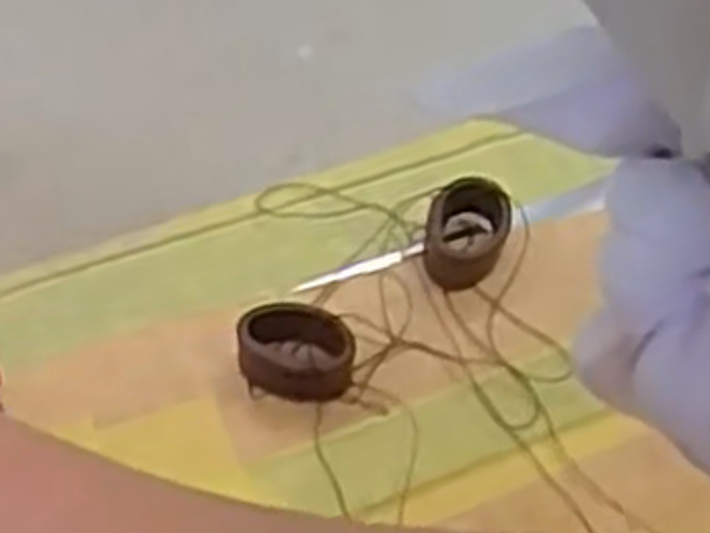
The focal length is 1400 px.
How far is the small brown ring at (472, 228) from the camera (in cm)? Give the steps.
Opposite edges: (466, 177), (466, 291)
Actual size ≈ 2.2 cm
Apparent size = 291 − 177 = 114 px
Depth = focal length × actual size / apparent size = 1400 × 2.2 / 114 = 27.0 cm
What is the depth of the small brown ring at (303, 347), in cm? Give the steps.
Opposite edges: (237, 353), (356, 353)
Actual size ≈ 2.1 cm
Apparent size = 356 − 237 = 119 px
Depth = focal length × actual size / apparent size = 1400 × 2.1 / 119 = 24.7 cm
